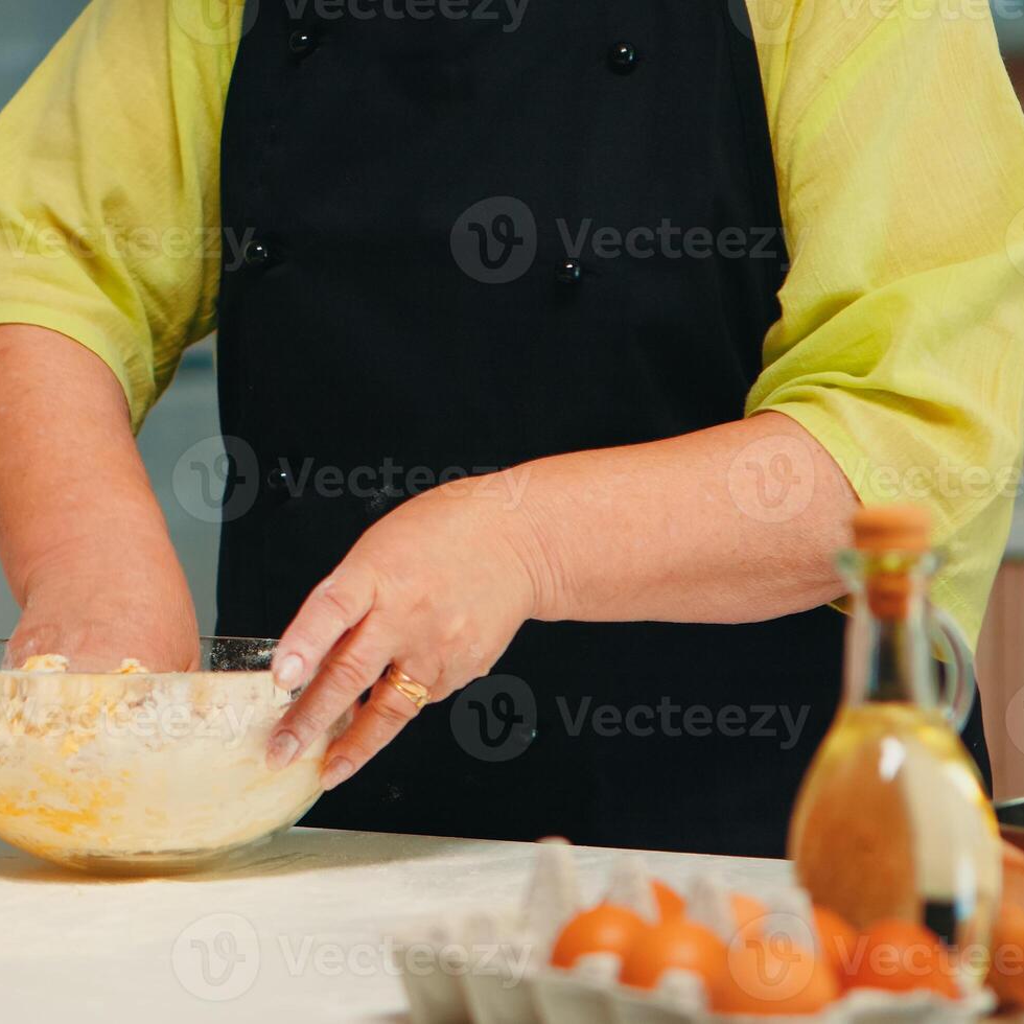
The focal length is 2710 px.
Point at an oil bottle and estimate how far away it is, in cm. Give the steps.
Location: (900, 757)
Endpoints: (885, 506), (964, 968)
Apparent size = sqrt((964 - 885)^2 + (968 - 506)^2) = 469 px
Actual size ≈ 19.1 cm
Depth = focal length * actual size / apparent size = 2710 * 19.1 / 469 = 110.4 cm
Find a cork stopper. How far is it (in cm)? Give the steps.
Location: (896, 540)
Endpoints: (886, 617), (893, 506)
Apparent size = sqrt((893 - 886)^2 + (617 - 506)^2) = 111 px
Actual size ≈ 4.5 cm
Depth = focal length * actual size / apparent size = 2710 * 4.5 / 111 = 109.9 cm
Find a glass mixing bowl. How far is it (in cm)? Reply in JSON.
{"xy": [115, 757], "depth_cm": 140.9}
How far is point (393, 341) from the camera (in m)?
1.774
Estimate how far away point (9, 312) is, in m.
1.777
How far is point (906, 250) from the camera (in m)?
1.556
